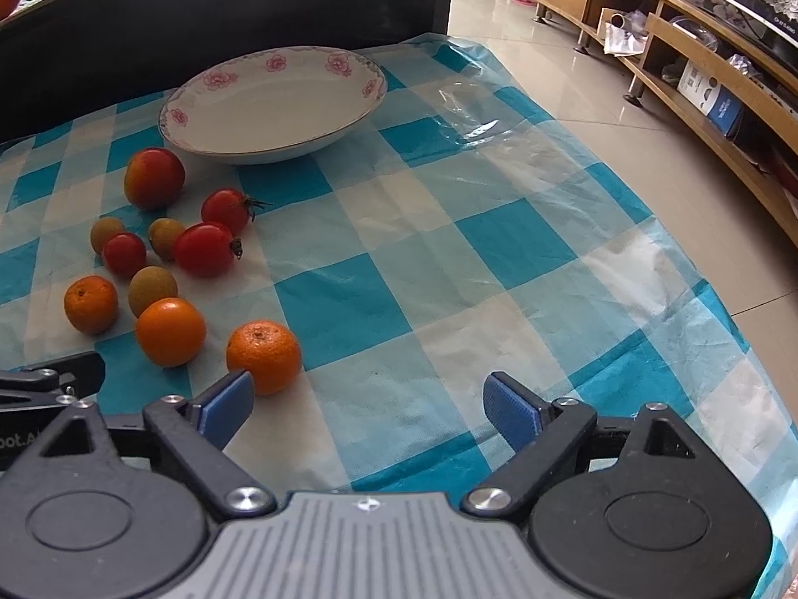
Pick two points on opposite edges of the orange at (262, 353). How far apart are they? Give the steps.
Physical size ~ 3.3 cm
Edges: (235, 329), (294, 381)
Size in pixels = sqrt((294 - 235)**2 + (381 - 329)**2) = 79 px
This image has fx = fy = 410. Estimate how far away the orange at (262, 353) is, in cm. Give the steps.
Depth = focal length * physical size / size in pixels = 410 * 3.3 / 79 = 17.1 cm
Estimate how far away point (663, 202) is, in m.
0.688
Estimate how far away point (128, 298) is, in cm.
19.0
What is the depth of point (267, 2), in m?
0.333
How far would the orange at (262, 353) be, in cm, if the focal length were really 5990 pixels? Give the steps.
Depth = focal length * physical size / size in pixels = 5990 * 3.3 / 79 = 250.2 cm
